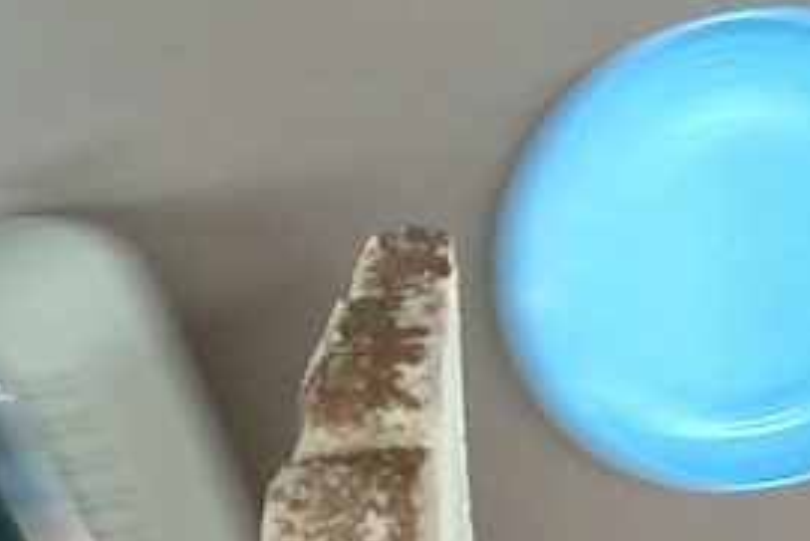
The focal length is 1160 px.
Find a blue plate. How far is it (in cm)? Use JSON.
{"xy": [757, 234], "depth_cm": 48.5}
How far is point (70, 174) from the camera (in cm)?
47.5
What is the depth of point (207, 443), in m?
0.49
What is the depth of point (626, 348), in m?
0.49
